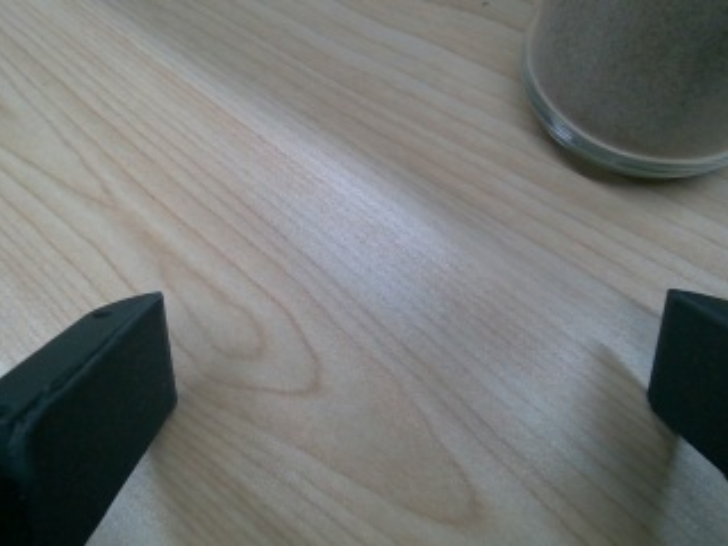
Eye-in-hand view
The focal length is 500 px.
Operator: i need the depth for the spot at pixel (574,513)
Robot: Somewhere near 6.6 centimeters.
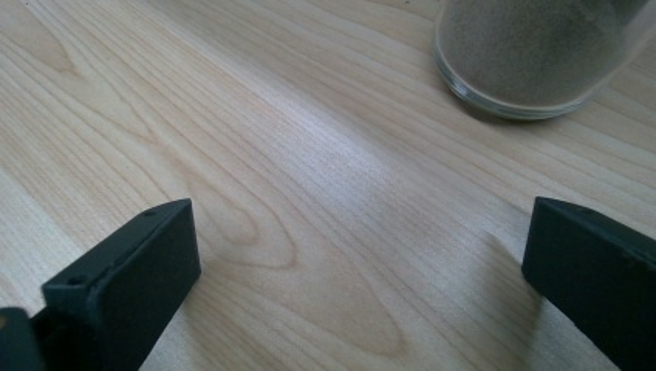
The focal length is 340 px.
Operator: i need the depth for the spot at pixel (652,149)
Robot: Somewhere near 8.8 centimeters.
